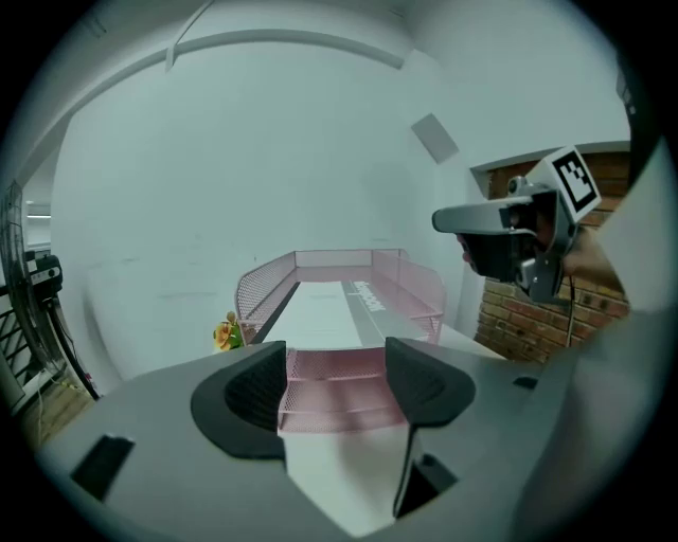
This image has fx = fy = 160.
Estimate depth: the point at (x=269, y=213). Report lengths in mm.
Roughly 484 millimeters.
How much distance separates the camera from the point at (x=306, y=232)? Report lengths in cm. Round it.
That's 53 centimeters.
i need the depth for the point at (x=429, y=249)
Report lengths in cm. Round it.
The depth is 69 centimeters.
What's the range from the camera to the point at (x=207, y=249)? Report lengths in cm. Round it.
It's about 44 centimeters away.
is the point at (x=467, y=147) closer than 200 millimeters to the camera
nope
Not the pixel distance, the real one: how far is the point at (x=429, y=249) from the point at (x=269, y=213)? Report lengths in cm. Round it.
Looks like 70 centimeters.
